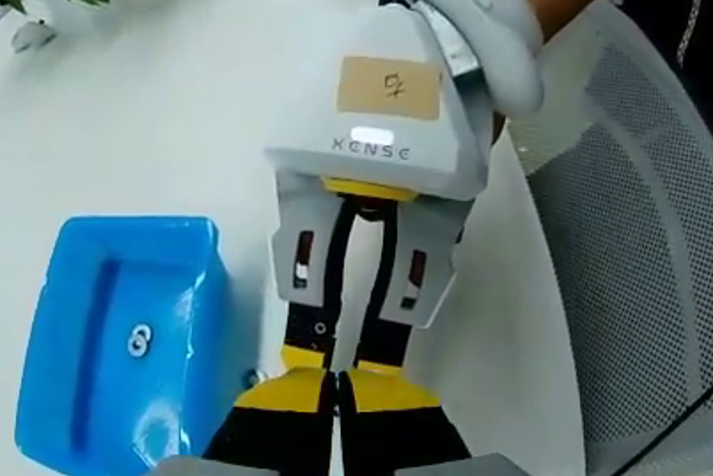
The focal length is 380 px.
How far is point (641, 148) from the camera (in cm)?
23.2
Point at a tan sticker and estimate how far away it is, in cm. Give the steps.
Pixel: (394, 87)
Edge pixels: (339, 82), (439, 93)
Span in pixels = √((439 − 339)² + (93 − 82)²) = 101 px
Physical span ≈ 2.6 cm
Distance from the camera = focal length × physical span ÷ span in pixels = 380 × 2.6 ÷ 101 = 9.8 cm
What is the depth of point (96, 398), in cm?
19.0
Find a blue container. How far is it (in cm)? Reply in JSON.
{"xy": [107, 407], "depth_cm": 18.8}
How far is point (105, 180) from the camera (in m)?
0.304
